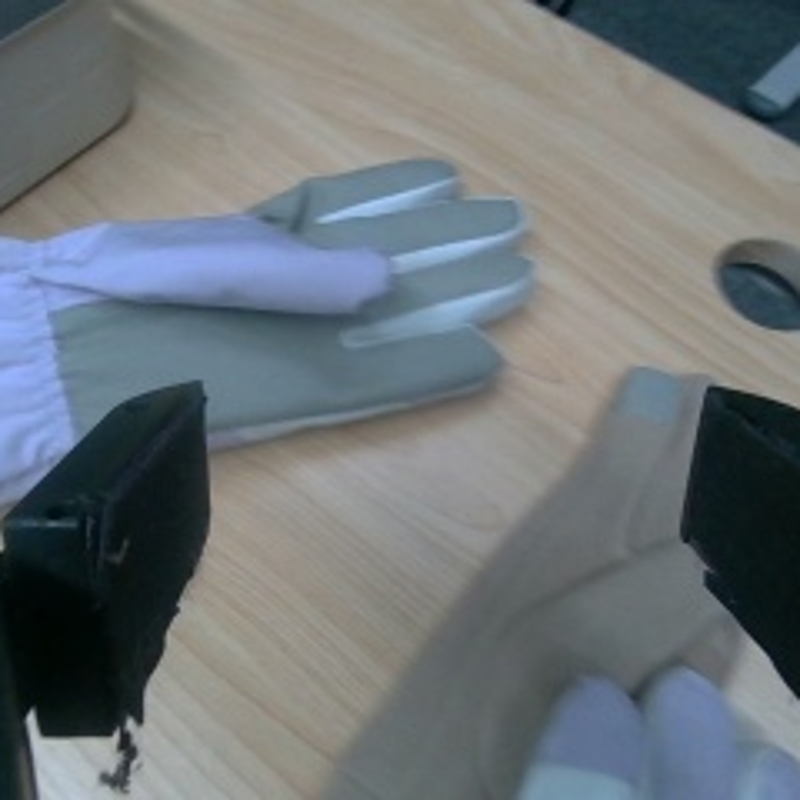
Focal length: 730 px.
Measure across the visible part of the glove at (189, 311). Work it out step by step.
Real size ~ 8.8 cm
Edge pixels: (166, 222), (224, 445)
Apparent size = sqrt((224 - 166)**2 + (445 - 222)**2) = 230 px
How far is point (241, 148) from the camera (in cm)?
34.5
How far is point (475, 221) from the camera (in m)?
0.301
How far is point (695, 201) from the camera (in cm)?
33.8
